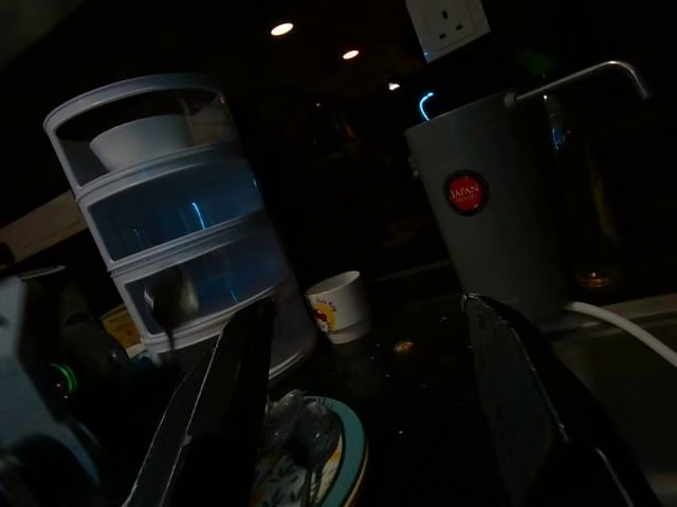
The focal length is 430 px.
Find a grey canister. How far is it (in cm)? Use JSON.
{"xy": [473, 155], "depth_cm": 42.3}
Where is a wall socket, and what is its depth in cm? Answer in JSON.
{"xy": [445, 23], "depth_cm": 52.5}
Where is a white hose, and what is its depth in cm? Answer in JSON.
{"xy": [577, 306], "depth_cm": 44.9}
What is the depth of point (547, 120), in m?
0.444
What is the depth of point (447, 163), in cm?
43.7
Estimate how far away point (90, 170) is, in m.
0.528
